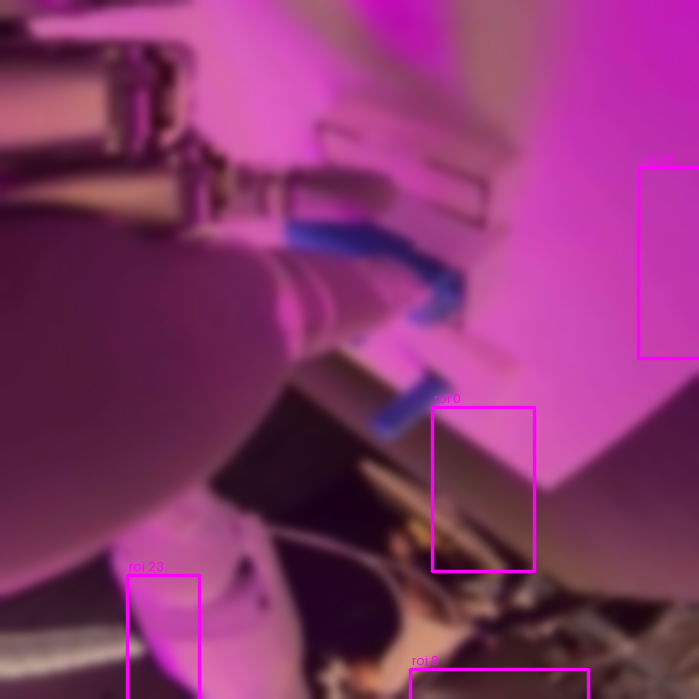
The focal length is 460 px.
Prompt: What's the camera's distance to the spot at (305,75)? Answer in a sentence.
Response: From where the picture was taken, the spot at (305,75) is about 132 mm away.

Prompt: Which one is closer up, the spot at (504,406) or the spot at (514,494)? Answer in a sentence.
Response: In the depth comparison of the spot at (504,406) and the spot at (514,494), the closer one is the spot at (504,406).

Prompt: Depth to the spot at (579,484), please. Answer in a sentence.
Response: The estimated depth of the spot at (579,484) from the camera is 282 mm.

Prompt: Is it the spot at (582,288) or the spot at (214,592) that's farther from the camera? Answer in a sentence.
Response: When the spot at (582,288) and the spot at (214,592) are compared by camera distance, the farther is the spot at (214,592).

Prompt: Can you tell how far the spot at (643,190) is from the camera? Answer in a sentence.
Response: The spot at (643,190) lies at roughly 97 mm from the camera.

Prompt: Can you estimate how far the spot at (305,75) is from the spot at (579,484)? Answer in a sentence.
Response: The actual distance between the spot at (579,484) and the spot at (305,75) is close to 266 mm.

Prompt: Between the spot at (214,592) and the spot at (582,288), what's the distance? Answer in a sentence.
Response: Going straight from the spot at (214,592) to the spot at (582,288) covers 298 mm.

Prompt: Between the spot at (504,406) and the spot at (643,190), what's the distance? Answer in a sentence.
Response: The spot at (504,406) and the spot at (643,190) sit about 168 mm from each other.

